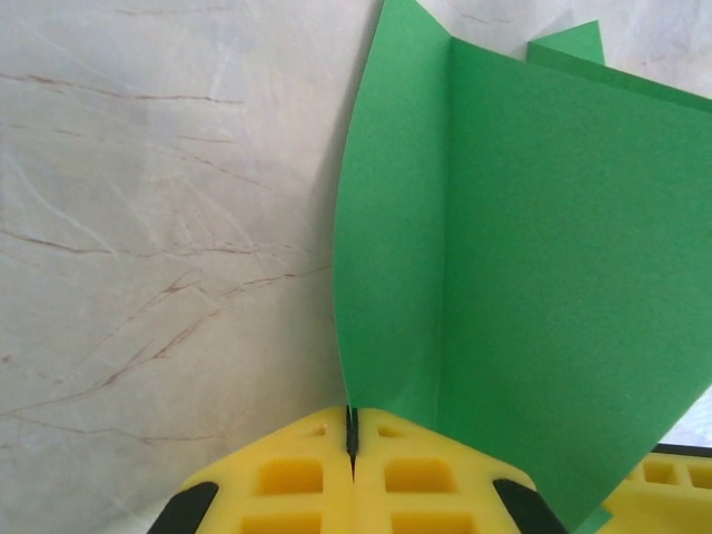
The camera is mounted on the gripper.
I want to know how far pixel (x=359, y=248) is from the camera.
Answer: It's 9.4 cm away.
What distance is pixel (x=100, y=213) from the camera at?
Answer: Pixel (x=100, y=213) sits about 6.8 cm away.
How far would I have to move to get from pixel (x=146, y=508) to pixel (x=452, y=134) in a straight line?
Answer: About 10.1 cm, straight-line.
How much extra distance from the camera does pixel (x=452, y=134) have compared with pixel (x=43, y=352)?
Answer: Pixel (x=452, y=134) is 3.4 cm farther back.
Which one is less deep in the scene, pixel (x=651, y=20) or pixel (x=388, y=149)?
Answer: It's pixel (x=388, y=149).
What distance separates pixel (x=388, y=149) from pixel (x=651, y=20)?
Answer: Around 11.5 cm.
